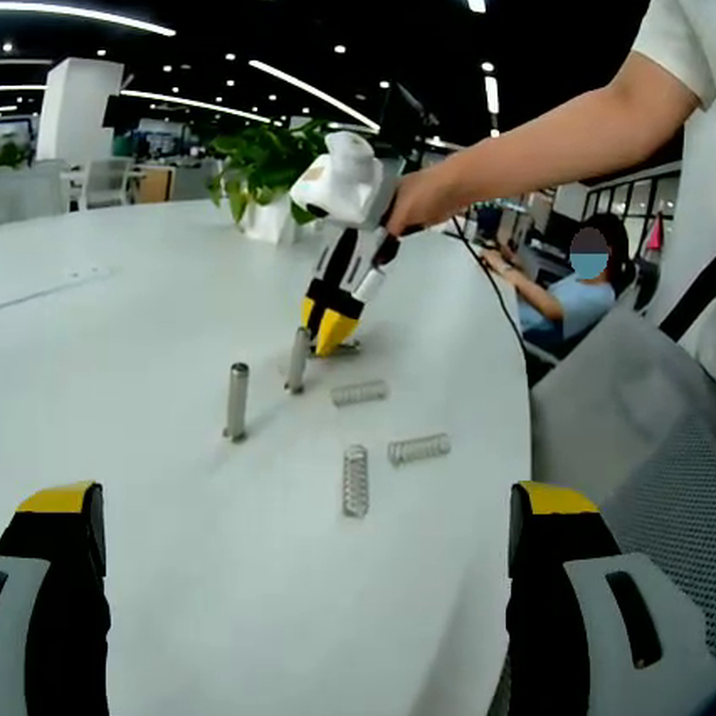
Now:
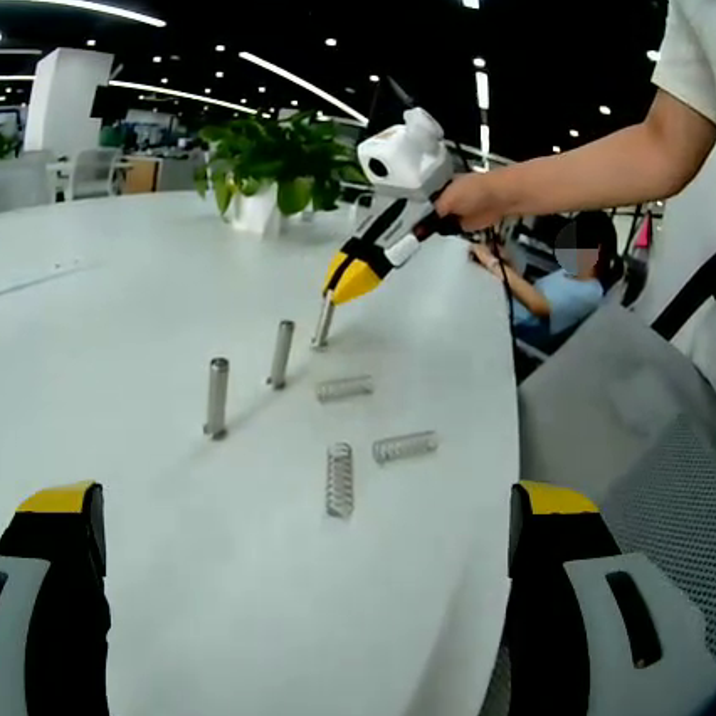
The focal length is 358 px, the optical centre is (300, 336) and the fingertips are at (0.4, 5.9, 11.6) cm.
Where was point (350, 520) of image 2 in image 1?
[365, 520]
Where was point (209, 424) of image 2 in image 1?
[229, 427]
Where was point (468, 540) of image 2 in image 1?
[474, 541]
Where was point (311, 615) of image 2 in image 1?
[325, 613]
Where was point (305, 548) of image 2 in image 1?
[318, 549]
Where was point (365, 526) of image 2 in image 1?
[379, 527]
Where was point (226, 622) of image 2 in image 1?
[239, 620]
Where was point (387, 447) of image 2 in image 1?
[401, 450]
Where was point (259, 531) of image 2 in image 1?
[276, 531]
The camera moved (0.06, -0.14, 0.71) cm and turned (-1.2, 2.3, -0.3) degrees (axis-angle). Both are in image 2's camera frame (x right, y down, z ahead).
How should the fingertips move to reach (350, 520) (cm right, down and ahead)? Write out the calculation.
Same point in image 1: (365, 520)
Lens distortion: too large to triangulate
Depth ≈ 19.0 cm
Right of the camera ≈ 2.9 cm
Down from the camera ≈ 10.9 cm
From the fingertips = (right, down, depth) − fingertips = (2.9, 10.9, 19.0) − (0.4, 5.9, 11.6) = (2.5, 5.0, 7.4) cm
Is that point where the fingertips would close? no
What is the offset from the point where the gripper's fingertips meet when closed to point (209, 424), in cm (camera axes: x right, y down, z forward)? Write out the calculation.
Same point in image 1: (229, 427)
Lens distortion: small
Corrected for the turn = (229, 427) rotated by (1.2, -2.3, 0.3) degrees = (214, 419)
Shift in x = 214 − 209 = 5 px, too small to triangulate
Depth ≈ 22.4 cm
Right of the camera ≈ -6.0 cm
Down from the camera ≈ 5.7 cm
From the fingertips = (right, down, depth) − fingertips = (-6.0, 5.7, 22.4) − (0.4, 5.9, 11.6) = (-6.4, -0.2, 10.8) cm
Is that point where the fingertips would close? no
